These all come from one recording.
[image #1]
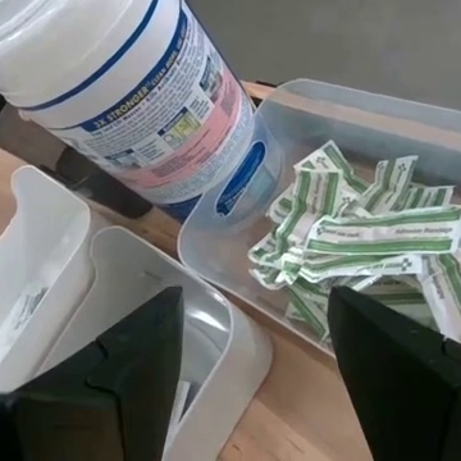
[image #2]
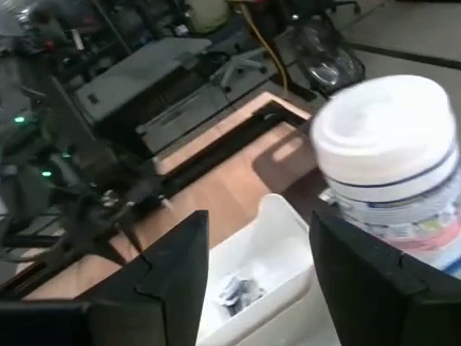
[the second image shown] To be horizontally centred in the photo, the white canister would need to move left.
